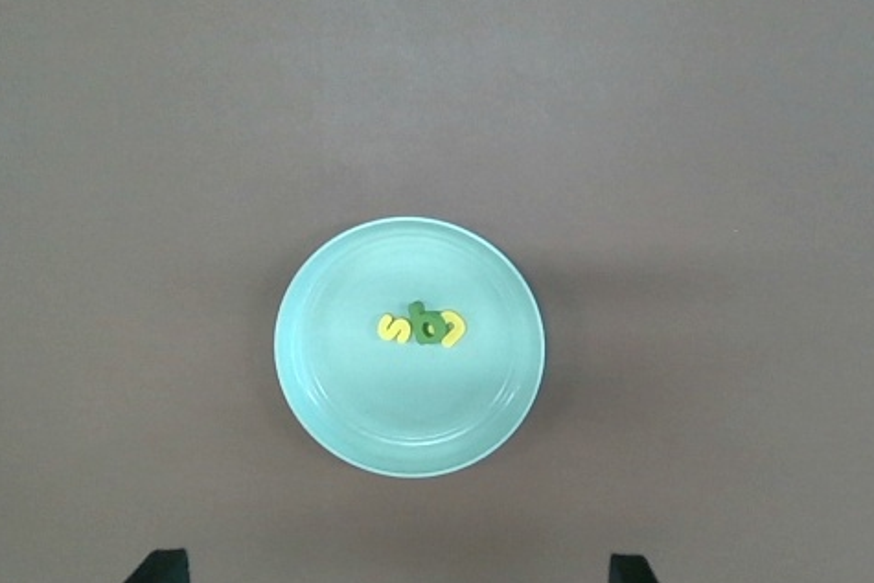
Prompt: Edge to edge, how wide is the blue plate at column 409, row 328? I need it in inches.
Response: 7.8 in.

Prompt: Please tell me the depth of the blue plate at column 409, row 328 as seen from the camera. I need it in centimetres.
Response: 53.4 cm.

